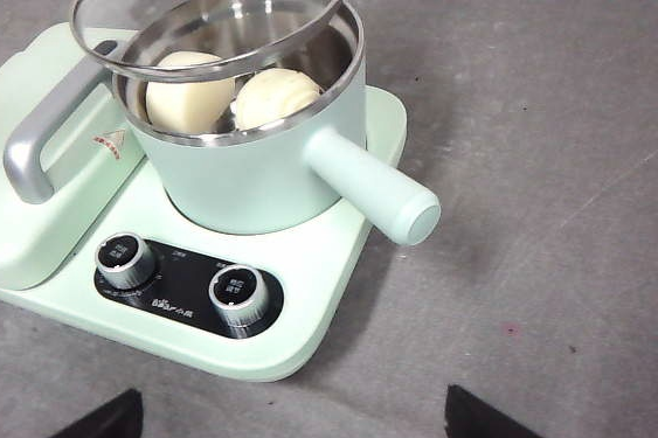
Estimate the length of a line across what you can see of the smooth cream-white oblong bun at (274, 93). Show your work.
Real span ≈ 5.0 cm
Edge pixels: (236, 108), (311, 80)
Apparent span = √((311 - 236)² + (108 - 80)²) = 80 px
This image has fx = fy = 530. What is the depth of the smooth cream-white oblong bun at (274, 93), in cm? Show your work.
Depth = focal length · real span / apparent span = 530 · 5.0 / 80 = 33.1 cm
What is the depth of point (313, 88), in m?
0.327
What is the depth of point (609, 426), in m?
0.303
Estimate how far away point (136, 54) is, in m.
0.346
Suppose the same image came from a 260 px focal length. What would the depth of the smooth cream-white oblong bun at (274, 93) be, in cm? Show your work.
Depth = focal length · real span / apparent span = 260 · 5.0 / 80 = 16.2 cm
